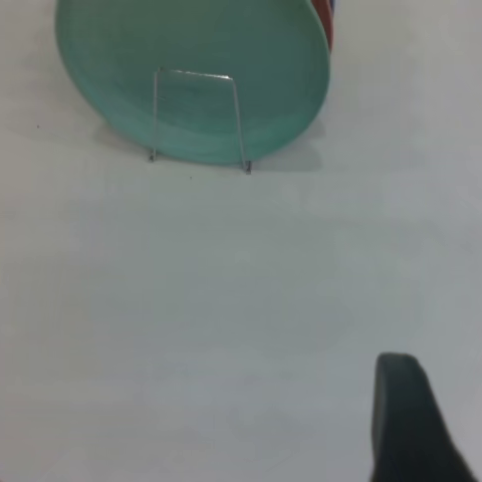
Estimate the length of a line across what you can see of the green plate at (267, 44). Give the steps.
Real size ≈ 21.0 cm
Edge pixels: (74, 82), (327, 82)
Size in the image = 327 - 74 = 253 px
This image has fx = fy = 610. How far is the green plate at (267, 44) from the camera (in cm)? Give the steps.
Depth = focal length · real size / size in the image = 610 · 21.0 / 253 = 50.6 cm
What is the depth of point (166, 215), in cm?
51.1
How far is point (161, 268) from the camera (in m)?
0.484
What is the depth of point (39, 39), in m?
0.607
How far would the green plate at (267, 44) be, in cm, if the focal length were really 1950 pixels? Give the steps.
Depth = focal length · real size / size in the image = 1950 · 21.0 / 253 = 161.9 cm
